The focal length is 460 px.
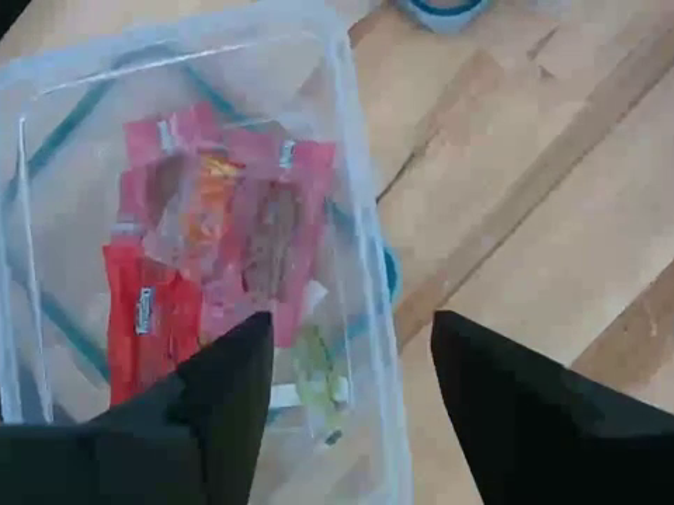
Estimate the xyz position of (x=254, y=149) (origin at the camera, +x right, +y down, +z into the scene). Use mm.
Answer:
(-49, -62, 271)

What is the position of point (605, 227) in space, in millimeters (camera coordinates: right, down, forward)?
(154, -14, 266)

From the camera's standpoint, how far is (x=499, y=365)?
0.256ft

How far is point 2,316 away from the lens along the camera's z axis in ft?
0.691

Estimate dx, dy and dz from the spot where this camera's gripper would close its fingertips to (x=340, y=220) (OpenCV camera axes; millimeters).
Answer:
(-3, -39, 161)

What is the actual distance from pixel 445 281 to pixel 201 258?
140 mm

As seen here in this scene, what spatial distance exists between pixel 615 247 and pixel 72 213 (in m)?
0.333

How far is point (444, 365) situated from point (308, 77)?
0.234 m

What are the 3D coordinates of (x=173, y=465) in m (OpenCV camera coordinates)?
(-0.018, 0.023, 0.048)

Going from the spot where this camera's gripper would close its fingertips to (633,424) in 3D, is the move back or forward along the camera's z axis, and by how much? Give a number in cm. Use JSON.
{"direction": "back", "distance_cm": 5.1}

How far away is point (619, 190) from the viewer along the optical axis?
268 millimetres

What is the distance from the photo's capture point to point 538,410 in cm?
6.7

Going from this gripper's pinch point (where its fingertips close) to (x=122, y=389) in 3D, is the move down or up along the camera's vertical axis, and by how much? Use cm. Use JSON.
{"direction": "down", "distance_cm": 5.0}

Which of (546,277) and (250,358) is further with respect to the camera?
(546,277)

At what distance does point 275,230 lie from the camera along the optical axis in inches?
10.26

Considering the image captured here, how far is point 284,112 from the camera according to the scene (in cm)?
28.5

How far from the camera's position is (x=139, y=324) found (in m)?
0.228

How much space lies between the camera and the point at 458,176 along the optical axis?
10.80 inches

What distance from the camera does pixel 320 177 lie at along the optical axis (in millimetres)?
279

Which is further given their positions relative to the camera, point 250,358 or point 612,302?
point 612,302

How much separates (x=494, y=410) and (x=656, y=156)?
259 millimetres

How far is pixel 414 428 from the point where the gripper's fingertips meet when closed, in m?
0.175

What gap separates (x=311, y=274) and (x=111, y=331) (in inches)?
4.35

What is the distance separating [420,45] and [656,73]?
0.138m
